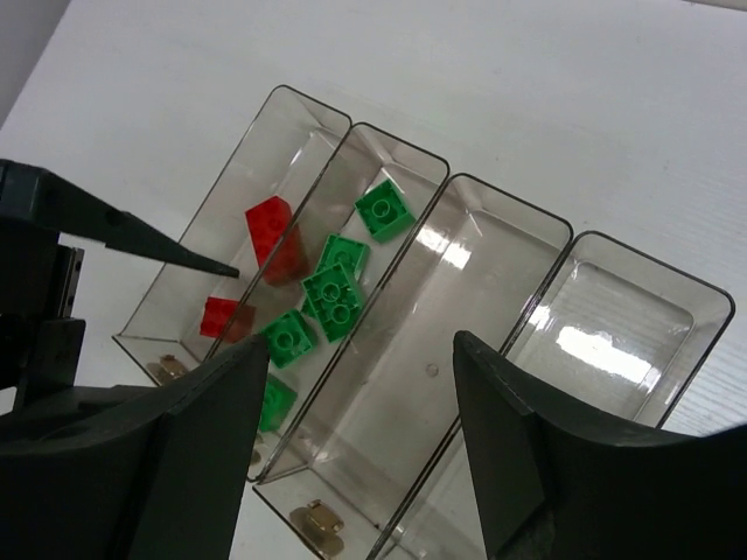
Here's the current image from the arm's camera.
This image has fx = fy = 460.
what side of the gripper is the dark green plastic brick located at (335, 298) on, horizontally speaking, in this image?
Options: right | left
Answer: left
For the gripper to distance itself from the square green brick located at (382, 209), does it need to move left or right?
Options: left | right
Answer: left
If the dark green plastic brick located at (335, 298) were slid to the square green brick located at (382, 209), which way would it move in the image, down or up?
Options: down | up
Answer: up
